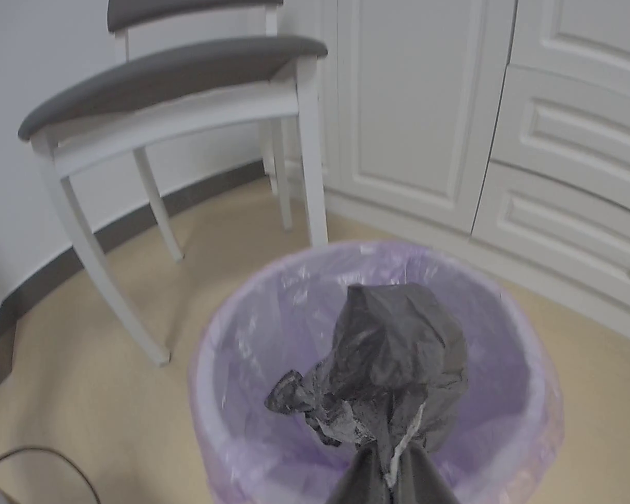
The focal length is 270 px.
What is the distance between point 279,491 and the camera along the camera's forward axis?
91 mm

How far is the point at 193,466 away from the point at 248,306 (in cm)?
29.2

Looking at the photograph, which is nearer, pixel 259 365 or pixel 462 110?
pixel 259 365

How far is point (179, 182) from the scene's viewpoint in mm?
1055

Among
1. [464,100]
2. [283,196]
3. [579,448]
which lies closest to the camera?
[579,448]

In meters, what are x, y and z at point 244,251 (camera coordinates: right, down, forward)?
(-0.195, -0.004, 0.758)

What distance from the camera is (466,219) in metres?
0.540

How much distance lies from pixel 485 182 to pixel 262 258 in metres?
0.555

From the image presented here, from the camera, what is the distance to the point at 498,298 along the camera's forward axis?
0.562 ft

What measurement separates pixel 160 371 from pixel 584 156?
84.3 cm

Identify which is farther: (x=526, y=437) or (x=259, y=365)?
(x=259, y=365)

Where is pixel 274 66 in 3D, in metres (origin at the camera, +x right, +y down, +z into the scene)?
(-0.057, -0.218, 0.299)

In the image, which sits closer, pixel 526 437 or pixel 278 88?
pixel 526 437

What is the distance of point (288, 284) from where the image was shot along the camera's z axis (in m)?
0.238

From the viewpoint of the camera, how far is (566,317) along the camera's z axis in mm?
393

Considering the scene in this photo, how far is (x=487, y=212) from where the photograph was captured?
19.52 inches

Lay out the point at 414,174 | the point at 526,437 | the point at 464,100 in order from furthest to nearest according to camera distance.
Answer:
the point at 414,174 > the point at 464,100 > the point at 526,437

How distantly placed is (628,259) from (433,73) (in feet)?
1.731

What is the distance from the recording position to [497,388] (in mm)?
138

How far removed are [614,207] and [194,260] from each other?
97.2 cm

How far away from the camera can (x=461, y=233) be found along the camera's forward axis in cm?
56.9

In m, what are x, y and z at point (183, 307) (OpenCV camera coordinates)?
(-0.303, 0.114, 0.592)

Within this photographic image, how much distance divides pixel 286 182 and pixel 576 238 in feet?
2.309
